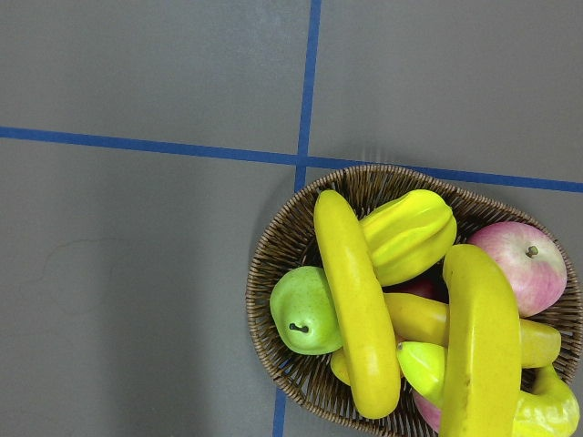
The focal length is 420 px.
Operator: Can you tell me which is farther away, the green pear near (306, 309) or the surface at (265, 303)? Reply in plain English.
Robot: The surface at (265, 303) sits farther back.
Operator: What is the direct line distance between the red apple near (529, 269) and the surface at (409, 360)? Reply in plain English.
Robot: Estimated: 129mm.
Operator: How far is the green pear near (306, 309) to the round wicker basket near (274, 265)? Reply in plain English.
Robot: Roughly 75mm in a straight line.
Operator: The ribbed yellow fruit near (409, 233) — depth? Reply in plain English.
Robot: Approximately 333mm.
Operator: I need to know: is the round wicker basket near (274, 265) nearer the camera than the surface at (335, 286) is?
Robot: no
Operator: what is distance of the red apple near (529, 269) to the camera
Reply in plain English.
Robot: The red apple near (529, 269) sits about 332mm away.
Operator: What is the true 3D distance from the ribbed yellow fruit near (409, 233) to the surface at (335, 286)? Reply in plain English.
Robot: It comes to 75mm.
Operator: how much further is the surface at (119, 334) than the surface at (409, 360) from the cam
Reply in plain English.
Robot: It's 100mm deeper.
